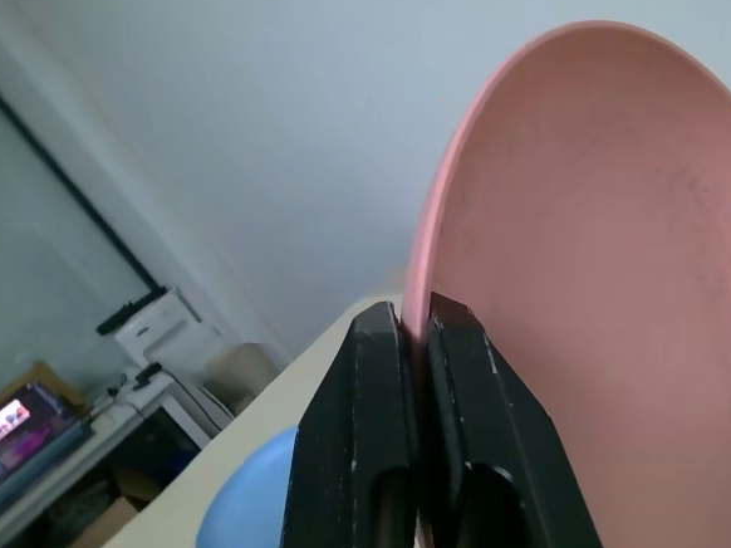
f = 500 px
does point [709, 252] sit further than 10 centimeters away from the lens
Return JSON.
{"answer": true}
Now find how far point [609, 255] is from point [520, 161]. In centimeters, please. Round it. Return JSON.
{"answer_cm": 5}
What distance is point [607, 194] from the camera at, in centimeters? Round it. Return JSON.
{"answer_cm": 15}
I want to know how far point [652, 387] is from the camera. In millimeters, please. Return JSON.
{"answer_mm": 148}
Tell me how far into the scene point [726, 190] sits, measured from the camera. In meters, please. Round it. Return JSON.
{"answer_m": 0.18}
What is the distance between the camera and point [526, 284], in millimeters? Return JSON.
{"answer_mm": 126}
